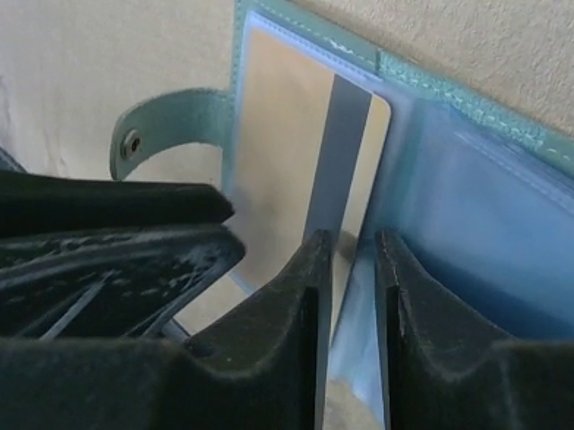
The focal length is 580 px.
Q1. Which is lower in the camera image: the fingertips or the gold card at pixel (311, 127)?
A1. The fingertips.

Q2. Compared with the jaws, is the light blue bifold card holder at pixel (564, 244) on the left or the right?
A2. Right.

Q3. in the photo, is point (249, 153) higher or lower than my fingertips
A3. Higher.

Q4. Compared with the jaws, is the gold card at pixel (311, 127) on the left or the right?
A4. Left.

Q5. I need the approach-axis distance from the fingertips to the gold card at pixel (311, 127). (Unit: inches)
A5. Roughly 1.2 inches.

